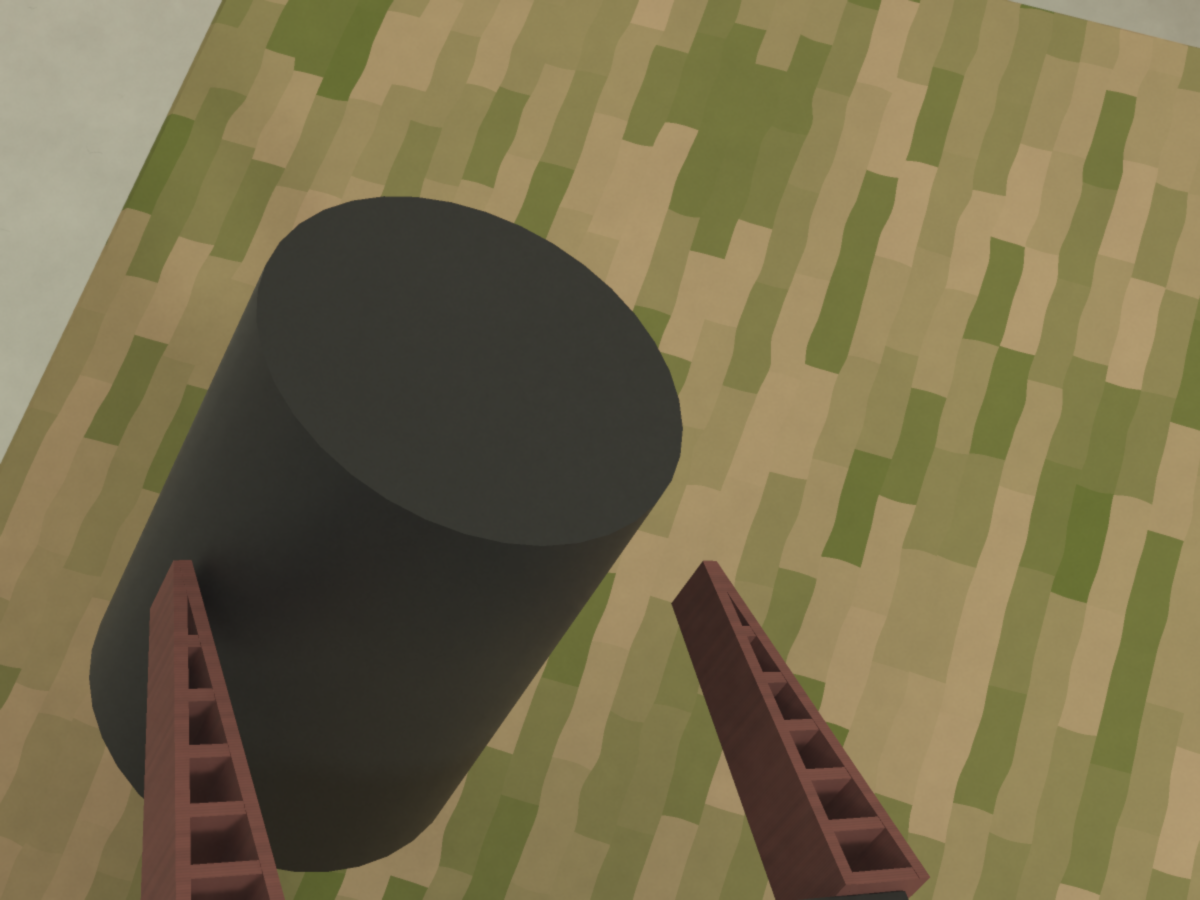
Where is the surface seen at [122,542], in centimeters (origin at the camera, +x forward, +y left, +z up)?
(54.2, 11.4, -2.2)

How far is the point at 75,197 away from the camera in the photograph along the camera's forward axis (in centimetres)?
137.0

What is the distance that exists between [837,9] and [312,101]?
0.464 feet

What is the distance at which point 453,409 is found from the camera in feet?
1.23

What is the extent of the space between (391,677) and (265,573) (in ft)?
0.09

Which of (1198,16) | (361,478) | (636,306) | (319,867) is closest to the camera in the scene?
(361,478)

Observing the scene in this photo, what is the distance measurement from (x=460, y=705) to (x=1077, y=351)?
8.97 inches

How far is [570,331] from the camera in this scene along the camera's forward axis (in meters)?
0.40

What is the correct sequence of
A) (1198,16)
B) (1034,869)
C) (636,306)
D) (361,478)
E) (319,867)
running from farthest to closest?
1. (1198,16)
2. (636,306)
3. (1034,869)
4. (319,867)
5. (361,478)

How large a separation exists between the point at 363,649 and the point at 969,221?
0.839ft

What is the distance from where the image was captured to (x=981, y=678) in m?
0.53

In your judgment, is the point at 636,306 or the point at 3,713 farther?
the point at 636,306

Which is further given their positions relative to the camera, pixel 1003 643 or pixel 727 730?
pixel 1003 643

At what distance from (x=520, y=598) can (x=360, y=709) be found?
0.126 ft

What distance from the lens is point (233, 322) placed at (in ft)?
1.86

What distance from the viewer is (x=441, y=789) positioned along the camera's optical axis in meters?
0.43

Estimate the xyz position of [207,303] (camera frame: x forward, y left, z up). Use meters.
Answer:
(0.570, 0.098, 0.037)

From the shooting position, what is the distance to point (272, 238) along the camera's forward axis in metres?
0.58

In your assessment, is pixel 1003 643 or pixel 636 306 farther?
pixel 636 306

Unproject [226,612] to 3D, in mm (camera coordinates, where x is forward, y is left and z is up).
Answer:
(388, 64, -28)

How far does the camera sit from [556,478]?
374 mm

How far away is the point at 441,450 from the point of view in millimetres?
367

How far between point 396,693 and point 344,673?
0.033 ft
